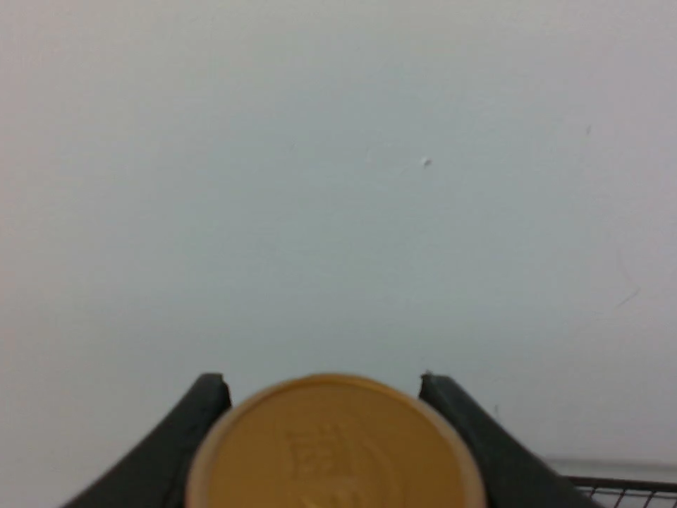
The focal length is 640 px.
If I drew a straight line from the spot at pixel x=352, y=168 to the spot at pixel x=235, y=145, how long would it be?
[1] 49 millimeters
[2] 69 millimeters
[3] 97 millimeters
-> 1
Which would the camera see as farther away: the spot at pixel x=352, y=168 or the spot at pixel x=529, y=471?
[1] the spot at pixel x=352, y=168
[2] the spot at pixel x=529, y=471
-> 1
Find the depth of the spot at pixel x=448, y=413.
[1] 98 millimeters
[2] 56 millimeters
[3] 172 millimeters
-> 1
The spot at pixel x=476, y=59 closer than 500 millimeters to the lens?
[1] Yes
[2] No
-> 1
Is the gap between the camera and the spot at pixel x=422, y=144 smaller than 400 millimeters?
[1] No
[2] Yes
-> 2
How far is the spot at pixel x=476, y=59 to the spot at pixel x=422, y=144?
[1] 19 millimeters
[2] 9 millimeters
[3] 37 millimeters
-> 3
